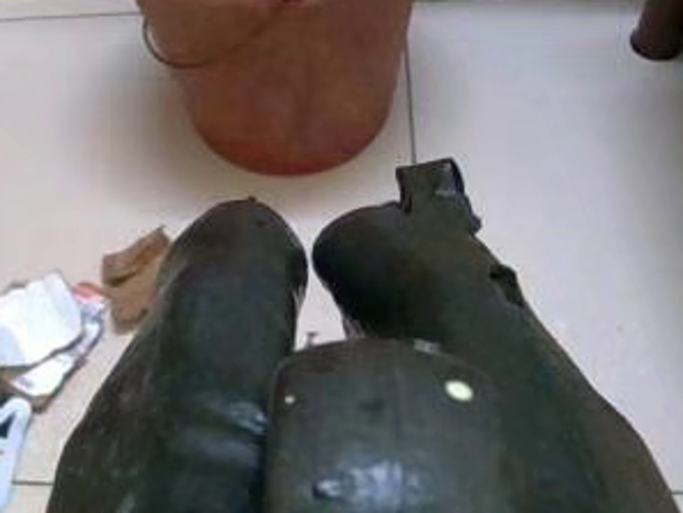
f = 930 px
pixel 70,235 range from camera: 91.1 cm
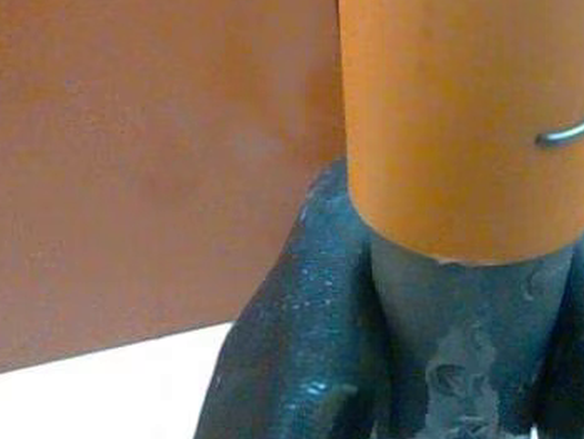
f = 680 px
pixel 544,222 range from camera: 5.7 cm
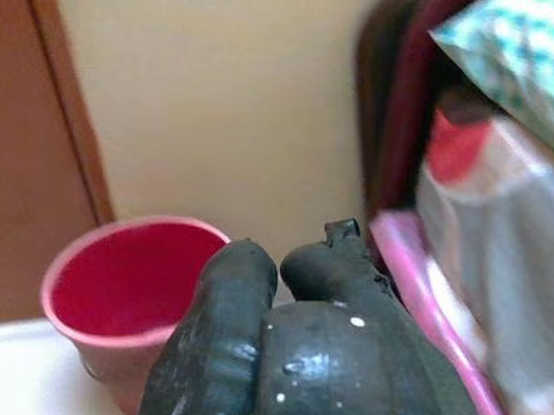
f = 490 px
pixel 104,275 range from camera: 85.1 cm
